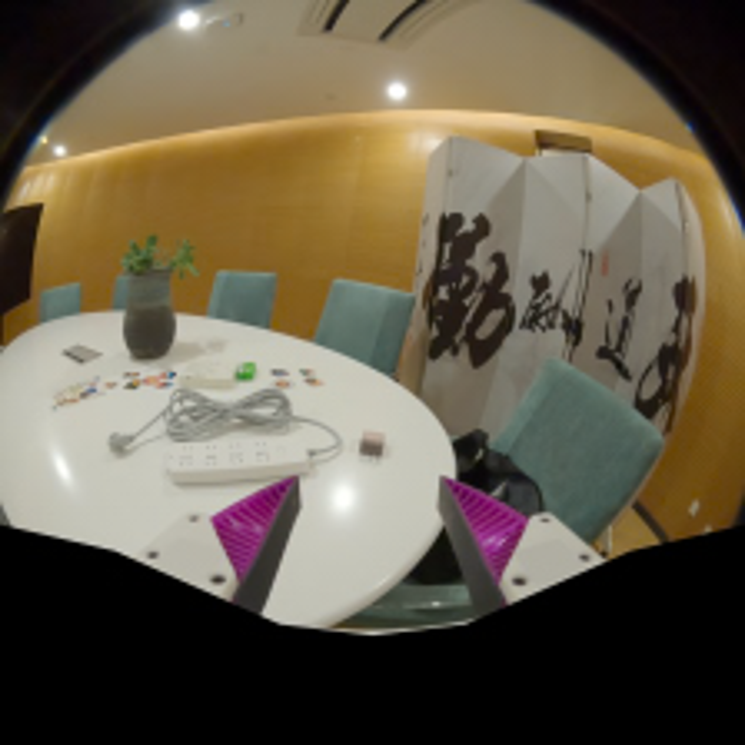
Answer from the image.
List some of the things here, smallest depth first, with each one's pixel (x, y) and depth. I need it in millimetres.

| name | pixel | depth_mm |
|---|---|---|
| white power strip | [237, 460] | 386 |
| teal chair | [587, 450] | 464 |
| small brown box | [370, 444] | 497 |
| dark grey vase | [151, 317] | 666 |
| black bag | [473, 457] | 702 |
| green object | [244, 370] | 714 |
| white folding screen | [523, 264] | 1253 |
| teal chair | [367, 324] | 1342 |
| teal chair | [237, 297] | 1618 |

